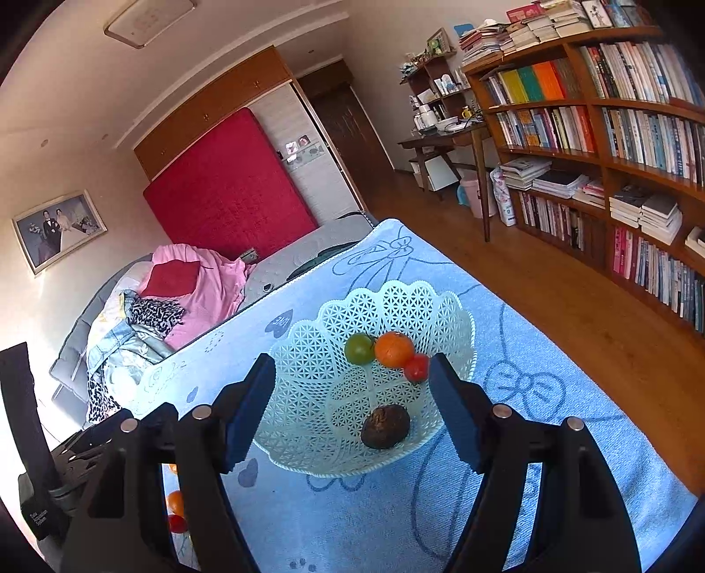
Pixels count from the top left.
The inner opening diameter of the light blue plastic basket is 21 centimeters.
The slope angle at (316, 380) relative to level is 37 deg.
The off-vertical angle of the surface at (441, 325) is 40 deg.
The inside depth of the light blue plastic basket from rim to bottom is 5 centimeters.
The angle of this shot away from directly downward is 63 deg.
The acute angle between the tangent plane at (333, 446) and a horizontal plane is 36 deg.
